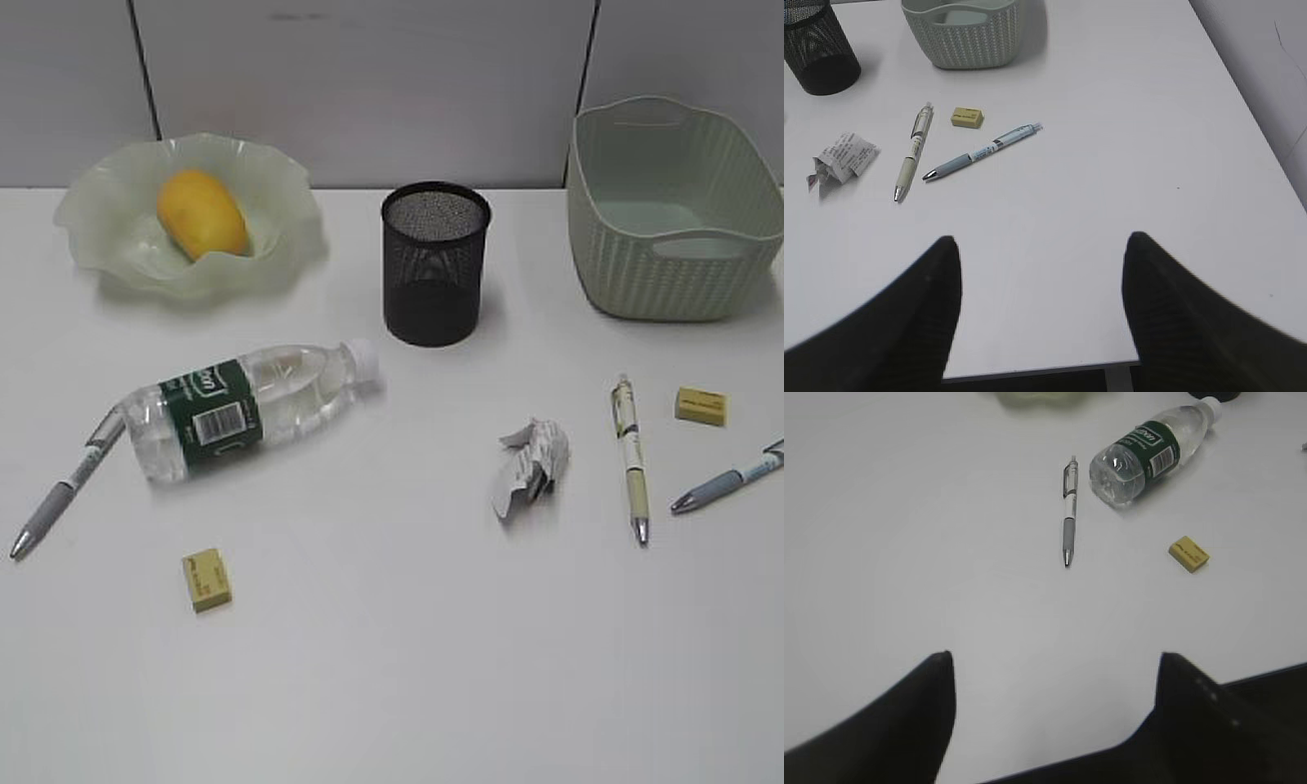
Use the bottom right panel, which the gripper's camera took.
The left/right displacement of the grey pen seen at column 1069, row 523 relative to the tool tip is 2.0 centimetres to the right.
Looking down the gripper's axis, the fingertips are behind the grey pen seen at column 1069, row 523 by 30.2 centimetres.
